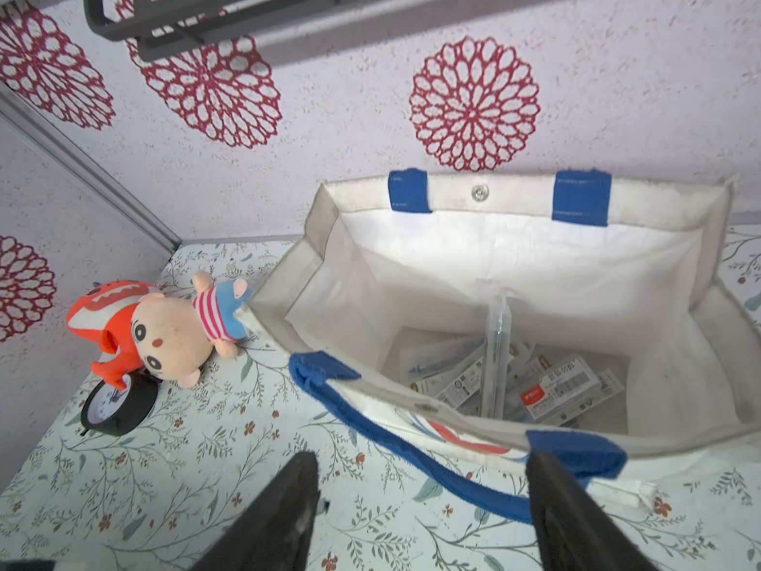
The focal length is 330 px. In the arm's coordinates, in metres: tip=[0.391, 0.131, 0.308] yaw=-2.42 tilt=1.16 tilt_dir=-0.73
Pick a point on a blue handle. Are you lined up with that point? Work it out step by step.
Blue handle: at (588, 453)
Spot straight below the gripper: (507, 540)
Error right in the image ≈ 0.056 m
Error up in the image ≈ 0.018 m
Image right, in the arm's axes = (cos(yaw), sin(yaw)) = (cos(-2.42), sin(-2.42)) = (-0.751, -0.661)
Image up, in the arm's axes = (-sin(yaw), cos(yaw)) = (0.661, -0.751)
Move = error right × image right + error up × image up = 0.056 × (-0.751, -0.661) + 0.018 × (0.661, -0.751) = (-0.030, -0.051) m
Goal = tip + move = (0.391, 0.131) + (-0.030, -0.051) = (0.361, 0.080) m
Length of the move = √((-0.030)² + (-0.051)²) = 0.059 m
Lined up (within 0.02 m)? 0.059 ≥ 0.02, so no
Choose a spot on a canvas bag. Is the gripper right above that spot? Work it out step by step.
Canvas bag: at (597, 250)
Spot straight below the gripper: (507, 540)
Error right in the image ≈ 0.105 m
Error up in the image ≈ 0.154 m
Image right, in the arm's axes = (cos(yaw), sin(yaw)) = (cos(-2.42), sin(-2.42)) = (-0.751, -0.661)
Image up, in the arm's axes = (-sin(yaw), cos(yaw)) = (0.661, -0.751)
Move = error right × image right + error up × image up = 0.105 × (-0.751, -0.661) + 0.154 × (0.661, -0.751) = (0.023, -0.185) m
Goal = tip + move = (0.391, 0.131) + (0.023, -0.185) = (0.414, -0.054) m
Length of the move = √(0.023² + (-0.185)²) = 0.186 m
Lined up (within 0.02 m)? 0.186 ≥ 0.02, so no
